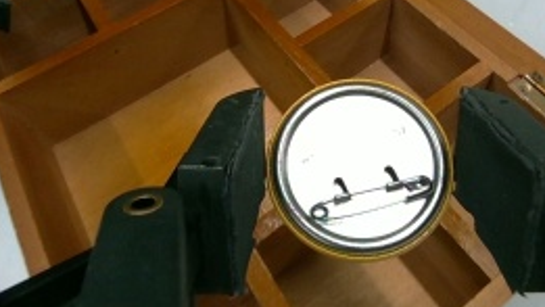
Question: For my lab report, what is the width of the round pin-back badge? Tell me briefly.
Answer: About 0.035 m.

